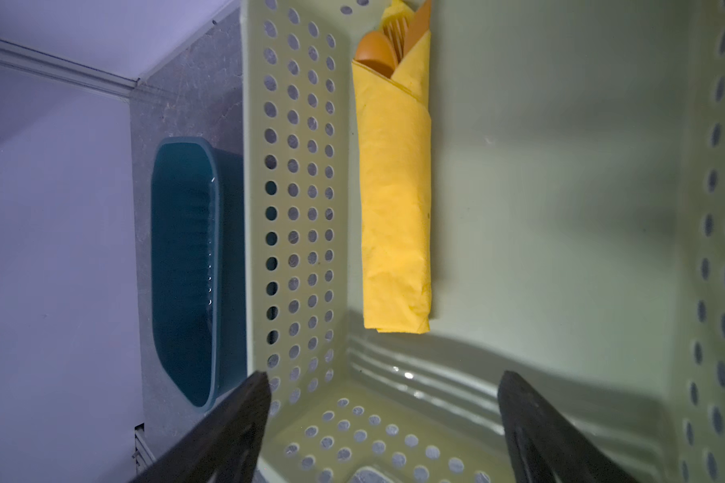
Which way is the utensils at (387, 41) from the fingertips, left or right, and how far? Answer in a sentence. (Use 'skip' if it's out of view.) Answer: Laterally, the utensils at (387, 41) lies away from the gripper tips by 0.6 cm to the right.
